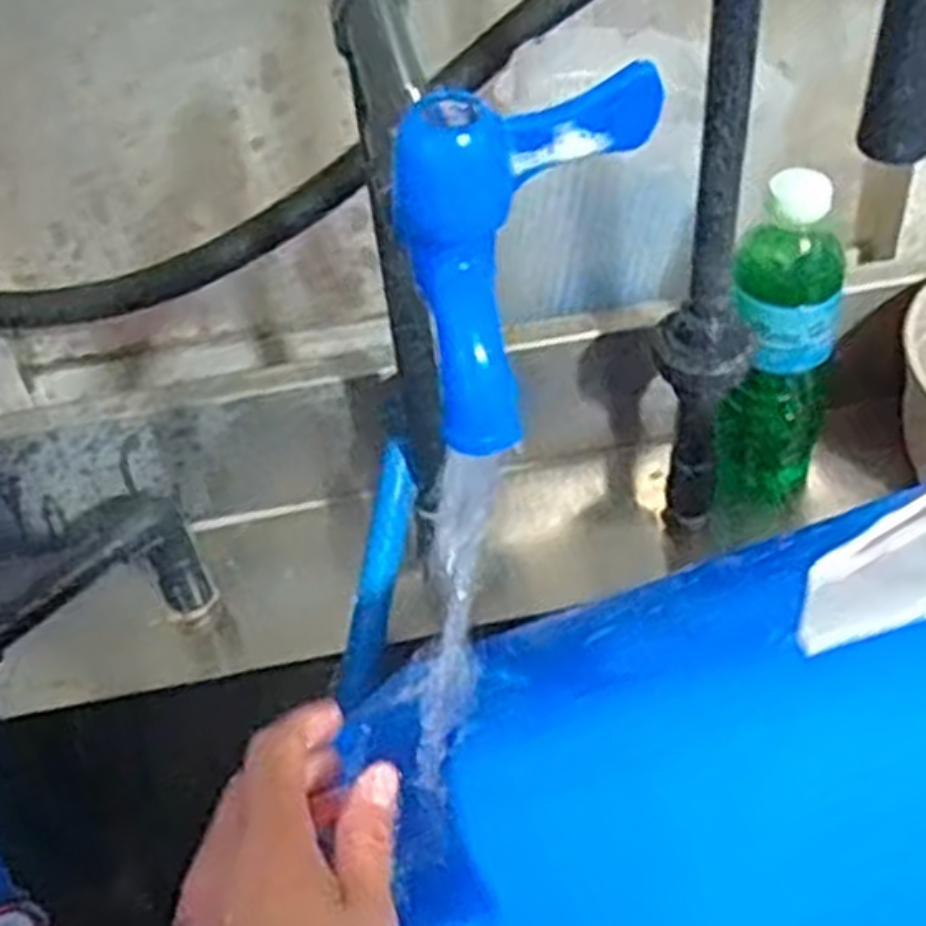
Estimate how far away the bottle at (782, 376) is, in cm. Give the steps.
Edge pixels: (801, 167), (760, 527)
Actual span: about 20.0 cm
Span in the image = sqrt((801 - 760)^2 + (527 - 167)^2) = 362 px
Focal length: about 1160 px
Depth = focal length * actual span / span in the image = 1160 * 20.0 / 362 = 64.1 cm
